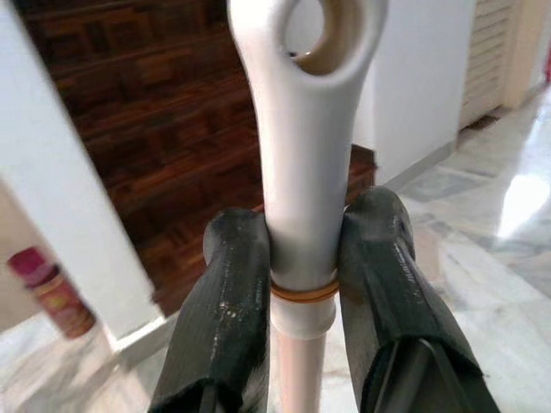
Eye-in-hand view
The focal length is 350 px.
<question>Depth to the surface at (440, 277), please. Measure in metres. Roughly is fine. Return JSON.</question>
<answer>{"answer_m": 1.09}</answer>
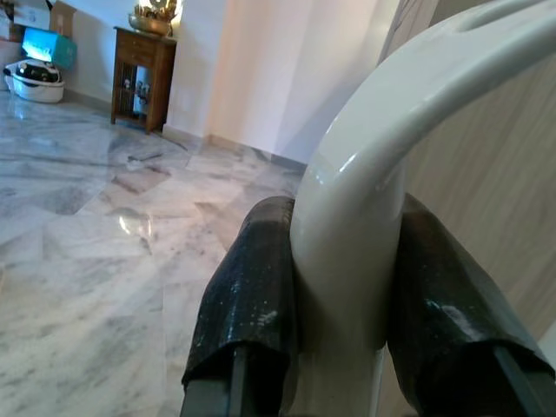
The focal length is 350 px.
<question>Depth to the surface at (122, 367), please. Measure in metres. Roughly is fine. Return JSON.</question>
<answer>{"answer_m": 0.91}</answer>
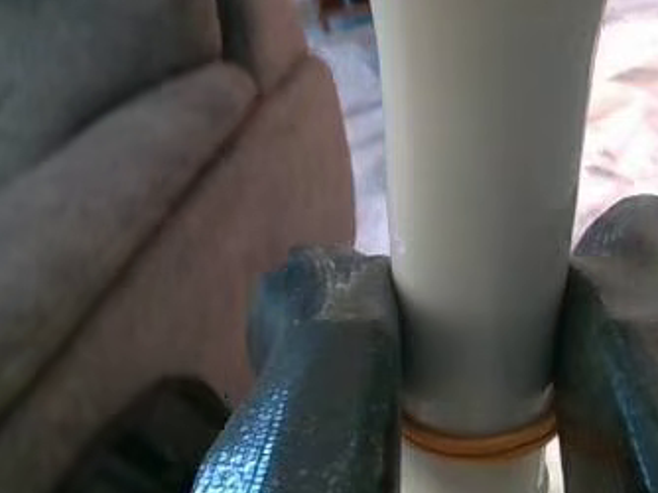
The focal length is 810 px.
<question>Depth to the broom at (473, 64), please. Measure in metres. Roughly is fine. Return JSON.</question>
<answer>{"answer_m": 0.07}</answer>
